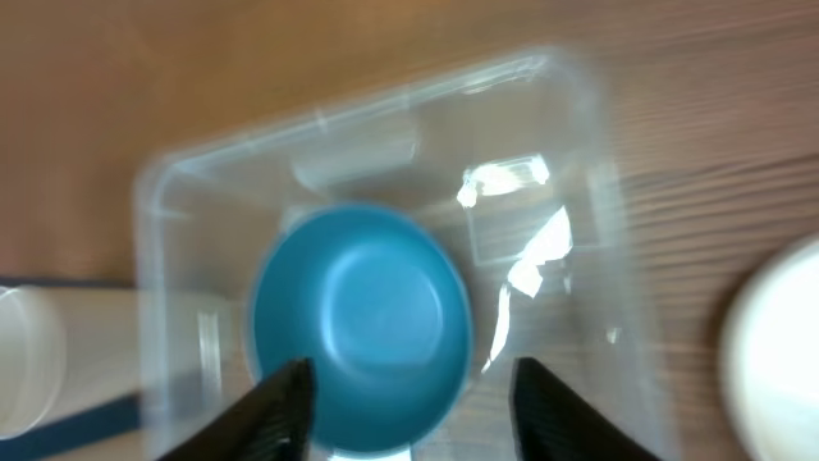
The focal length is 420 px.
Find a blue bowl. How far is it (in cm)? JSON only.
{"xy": [362, 302], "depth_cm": 33.8}
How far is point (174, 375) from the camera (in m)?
0.27
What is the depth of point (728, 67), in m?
0.29
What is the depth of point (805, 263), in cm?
26.2
